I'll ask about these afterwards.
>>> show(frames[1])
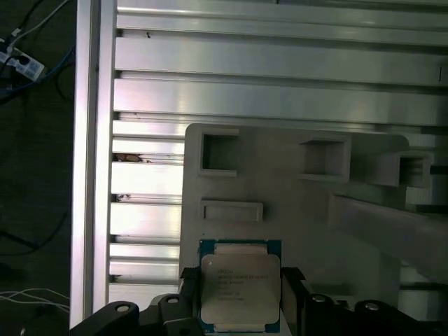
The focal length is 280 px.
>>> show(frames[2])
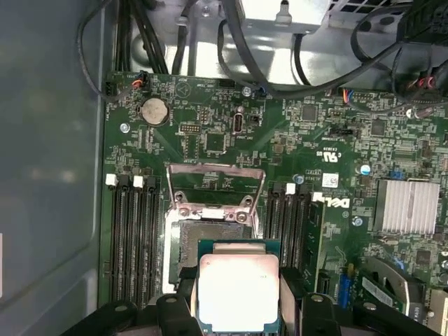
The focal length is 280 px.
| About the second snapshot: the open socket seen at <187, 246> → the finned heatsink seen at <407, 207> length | 18.1 cm. |
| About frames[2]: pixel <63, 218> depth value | 17.5 cm. |
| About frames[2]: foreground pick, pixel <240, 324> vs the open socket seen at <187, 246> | Pixel <240, 324>. |
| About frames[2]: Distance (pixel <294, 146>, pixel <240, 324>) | 14.0 cm. |
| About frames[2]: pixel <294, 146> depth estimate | 22.8 cm. |
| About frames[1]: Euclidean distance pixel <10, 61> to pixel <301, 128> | 117.8 cm. |
